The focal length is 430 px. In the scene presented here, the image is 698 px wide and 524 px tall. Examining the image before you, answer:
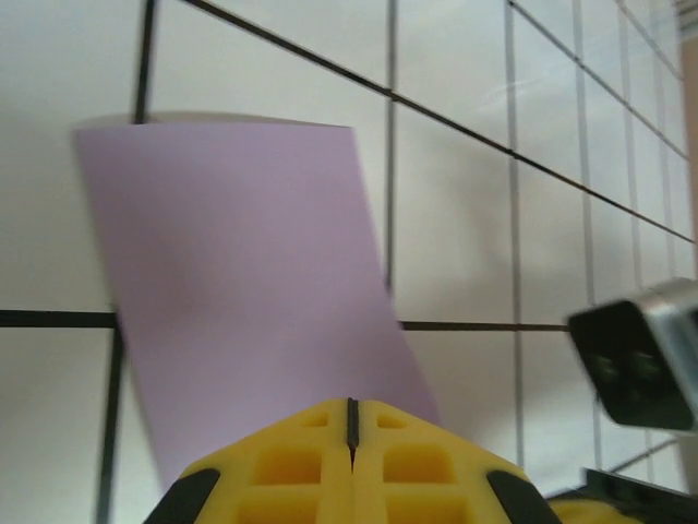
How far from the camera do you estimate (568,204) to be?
29.3 centimetres

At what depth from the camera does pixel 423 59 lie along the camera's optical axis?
20.5 cm

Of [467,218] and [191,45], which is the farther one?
[467,218]

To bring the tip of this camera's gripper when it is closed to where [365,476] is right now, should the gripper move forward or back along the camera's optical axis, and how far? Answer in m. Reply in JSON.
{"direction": "back", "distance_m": 0.031}

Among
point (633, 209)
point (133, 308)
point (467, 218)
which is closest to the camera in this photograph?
point (133, 308)

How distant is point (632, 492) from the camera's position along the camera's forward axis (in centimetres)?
14.2

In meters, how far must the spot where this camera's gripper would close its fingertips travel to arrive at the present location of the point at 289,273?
0.067

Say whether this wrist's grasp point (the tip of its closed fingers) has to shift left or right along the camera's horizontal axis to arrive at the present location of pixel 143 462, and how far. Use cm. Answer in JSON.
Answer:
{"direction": "left", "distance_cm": 5.6}

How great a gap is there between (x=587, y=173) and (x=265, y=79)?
267 mm

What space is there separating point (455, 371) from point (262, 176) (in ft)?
0.410

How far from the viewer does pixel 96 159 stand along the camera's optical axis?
11.4 cm

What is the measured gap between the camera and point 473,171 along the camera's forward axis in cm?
22.4

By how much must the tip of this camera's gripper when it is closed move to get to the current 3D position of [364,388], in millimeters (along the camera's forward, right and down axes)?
(72, 5, 13)

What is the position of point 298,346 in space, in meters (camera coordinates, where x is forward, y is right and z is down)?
(0.148, -0.017, 0.028)

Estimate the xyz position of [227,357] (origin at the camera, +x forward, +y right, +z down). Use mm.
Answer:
(132, -37, 28)

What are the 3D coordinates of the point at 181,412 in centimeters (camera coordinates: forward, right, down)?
(12.2, -4.7, 4.2)

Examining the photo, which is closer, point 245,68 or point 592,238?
point 245,68

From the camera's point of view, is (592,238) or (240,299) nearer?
(240,299)

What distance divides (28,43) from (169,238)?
0.190 feet

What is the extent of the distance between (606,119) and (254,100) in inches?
12.97

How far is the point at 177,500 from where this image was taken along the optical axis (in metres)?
0.058

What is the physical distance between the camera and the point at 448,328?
20.1 cm

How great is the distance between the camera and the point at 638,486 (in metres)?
0.142

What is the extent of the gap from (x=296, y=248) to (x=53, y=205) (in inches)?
2.82

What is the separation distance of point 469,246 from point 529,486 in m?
0.165

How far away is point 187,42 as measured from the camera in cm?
13.2

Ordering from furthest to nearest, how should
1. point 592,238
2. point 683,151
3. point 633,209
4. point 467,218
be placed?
point 683,151 → point 633,209 → point 592,238 → point 467,218
